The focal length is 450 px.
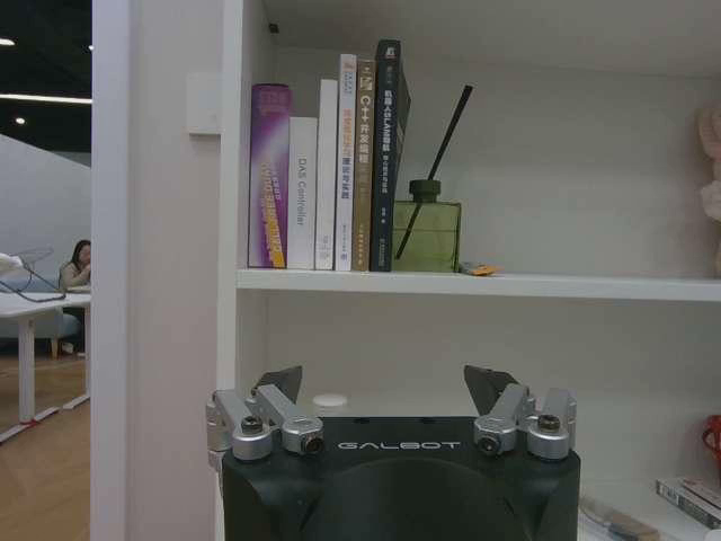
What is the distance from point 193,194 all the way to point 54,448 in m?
2.427

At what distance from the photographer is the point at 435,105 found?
682 millimetres

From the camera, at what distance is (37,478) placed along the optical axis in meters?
2.049

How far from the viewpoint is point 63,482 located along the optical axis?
2.026m

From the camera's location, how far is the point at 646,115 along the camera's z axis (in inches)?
27.94

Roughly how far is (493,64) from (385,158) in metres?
0.326

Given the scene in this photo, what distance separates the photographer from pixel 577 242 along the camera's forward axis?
712mm

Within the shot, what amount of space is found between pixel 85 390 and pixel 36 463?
1.044 m

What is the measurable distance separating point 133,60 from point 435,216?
1.637 ft

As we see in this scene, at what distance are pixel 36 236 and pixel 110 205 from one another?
437.7 centimetres

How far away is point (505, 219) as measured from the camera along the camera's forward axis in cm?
70.1

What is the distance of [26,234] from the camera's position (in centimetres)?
401.4

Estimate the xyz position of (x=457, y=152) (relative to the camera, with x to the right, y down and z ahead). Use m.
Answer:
(0.149, -0.191, 0.689)

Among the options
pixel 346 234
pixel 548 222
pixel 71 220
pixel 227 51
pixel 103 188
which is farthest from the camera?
pixel 71 220

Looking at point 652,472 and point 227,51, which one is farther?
point 652,472

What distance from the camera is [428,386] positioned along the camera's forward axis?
0.706 metres

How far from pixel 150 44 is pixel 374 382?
0.609m

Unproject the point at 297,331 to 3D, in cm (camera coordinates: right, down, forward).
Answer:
(-9.9, 8.7, 68.3)

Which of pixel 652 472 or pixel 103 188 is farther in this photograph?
pixel 652 472

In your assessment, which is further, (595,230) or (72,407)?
(72,407)

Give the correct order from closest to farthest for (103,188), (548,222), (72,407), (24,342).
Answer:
(103,188)
(548,222)
(24,342)
(72,407)

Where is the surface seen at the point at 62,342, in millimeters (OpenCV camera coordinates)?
(-2885, 644, 4240)

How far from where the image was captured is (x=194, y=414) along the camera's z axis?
0.684 metres
